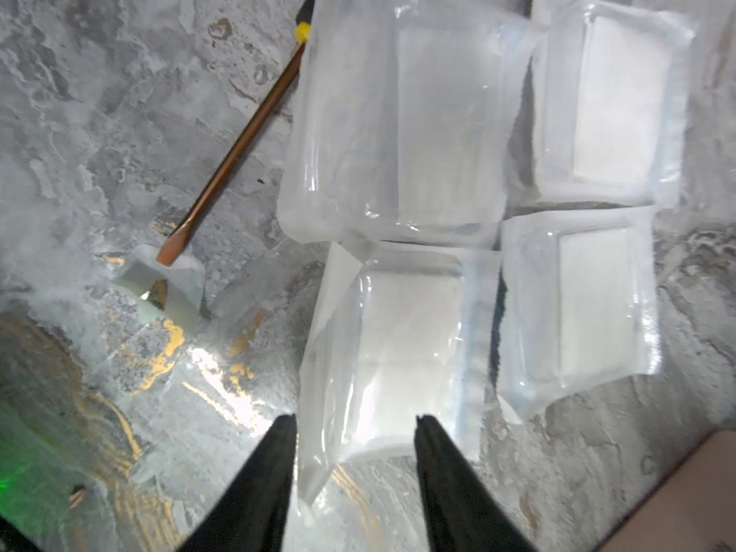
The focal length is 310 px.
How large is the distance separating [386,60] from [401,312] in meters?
0.104

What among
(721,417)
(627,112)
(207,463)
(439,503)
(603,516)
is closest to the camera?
(439,503)

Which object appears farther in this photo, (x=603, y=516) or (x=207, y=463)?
(x=603, y=516)

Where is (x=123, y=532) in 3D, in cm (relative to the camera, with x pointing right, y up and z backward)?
(-10.2, -9.9, -12.8)

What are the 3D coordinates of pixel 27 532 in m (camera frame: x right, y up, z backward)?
(-0.132, -0.093, -0.119)

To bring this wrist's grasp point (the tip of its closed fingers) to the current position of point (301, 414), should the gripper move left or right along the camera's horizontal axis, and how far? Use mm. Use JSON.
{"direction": "left", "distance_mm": 27}

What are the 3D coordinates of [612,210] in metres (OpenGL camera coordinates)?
(0.134, 0.034, -0.174)

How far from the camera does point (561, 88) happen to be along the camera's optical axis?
157 mm

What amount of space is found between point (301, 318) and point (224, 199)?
0.056 metres

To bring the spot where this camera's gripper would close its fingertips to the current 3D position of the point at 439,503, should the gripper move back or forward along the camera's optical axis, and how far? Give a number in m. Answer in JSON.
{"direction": "back", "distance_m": 0.019}

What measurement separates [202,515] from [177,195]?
0.128m

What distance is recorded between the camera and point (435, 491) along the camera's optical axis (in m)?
0.080

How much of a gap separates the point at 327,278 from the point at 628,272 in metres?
0.170

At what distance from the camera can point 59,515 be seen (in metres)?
0.121

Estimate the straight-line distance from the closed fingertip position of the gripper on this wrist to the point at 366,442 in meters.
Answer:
0.061

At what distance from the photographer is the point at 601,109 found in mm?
165

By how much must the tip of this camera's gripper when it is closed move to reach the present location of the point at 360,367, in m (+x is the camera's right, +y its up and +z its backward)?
(0.000, 0.006, -0.049)

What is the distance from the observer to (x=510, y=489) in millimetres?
180

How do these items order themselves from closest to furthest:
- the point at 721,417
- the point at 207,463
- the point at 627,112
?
1. the point at 207,463
2. the point at 627,112
3. the point at 721,417

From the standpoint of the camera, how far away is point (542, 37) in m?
0.151

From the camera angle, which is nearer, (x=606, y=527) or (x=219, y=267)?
(x=219, y=267)

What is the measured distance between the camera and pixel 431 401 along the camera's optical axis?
0.159 metres

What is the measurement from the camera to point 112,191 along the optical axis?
111mm

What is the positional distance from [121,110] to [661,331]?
301 millimetres

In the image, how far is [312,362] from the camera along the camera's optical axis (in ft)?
0.459

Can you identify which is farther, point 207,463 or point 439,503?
point 207,463

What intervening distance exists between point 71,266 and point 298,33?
0.392 ft
